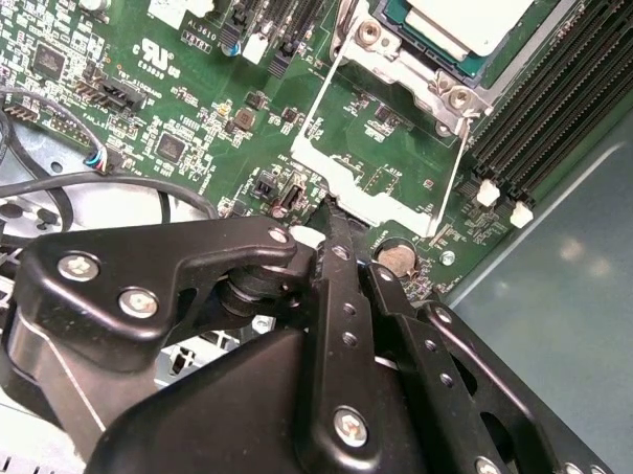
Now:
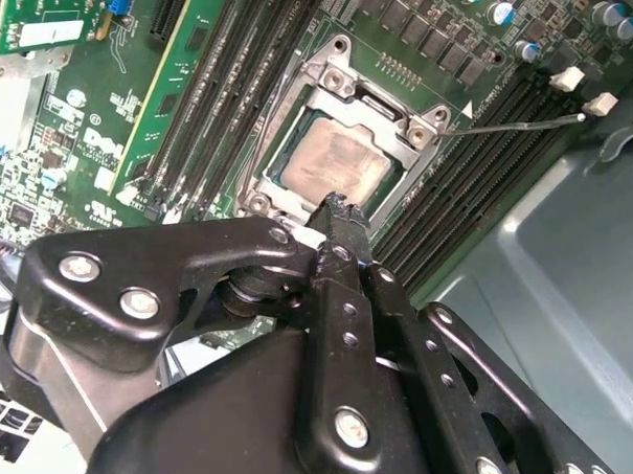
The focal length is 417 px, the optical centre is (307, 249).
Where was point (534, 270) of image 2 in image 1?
out of view
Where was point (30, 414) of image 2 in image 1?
hidden
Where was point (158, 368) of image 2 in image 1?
on the gripper
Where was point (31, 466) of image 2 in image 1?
hidden
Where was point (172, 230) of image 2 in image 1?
on the gripper
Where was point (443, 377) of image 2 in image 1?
on the gripper
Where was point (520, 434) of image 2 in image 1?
on the gripper
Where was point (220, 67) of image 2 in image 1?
out of view
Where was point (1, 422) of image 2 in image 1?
hidden
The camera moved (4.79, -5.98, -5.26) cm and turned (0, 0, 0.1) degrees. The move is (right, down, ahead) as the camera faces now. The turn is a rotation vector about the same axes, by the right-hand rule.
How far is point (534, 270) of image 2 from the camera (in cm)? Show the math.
Same point in image 1: out of view, so can't triangulate
Depth: about 18.9 cm
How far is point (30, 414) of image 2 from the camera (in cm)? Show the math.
Same point in image 1: hidden, so can't triangulate
Depth: about 24.0 cm
